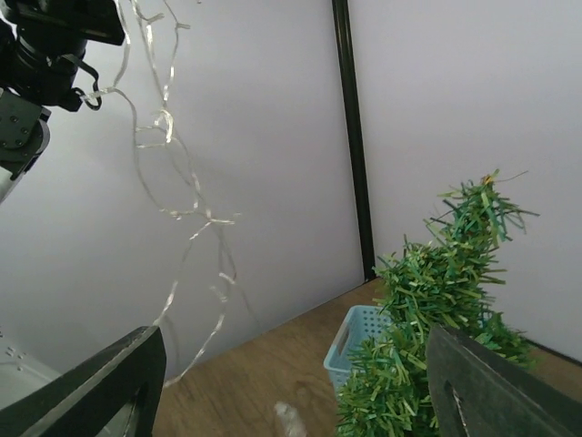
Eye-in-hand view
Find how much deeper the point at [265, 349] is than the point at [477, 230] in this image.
66.7 cm
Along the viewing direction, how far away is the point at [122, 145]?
72.8 cm
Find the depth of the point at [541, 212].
66.0 cm
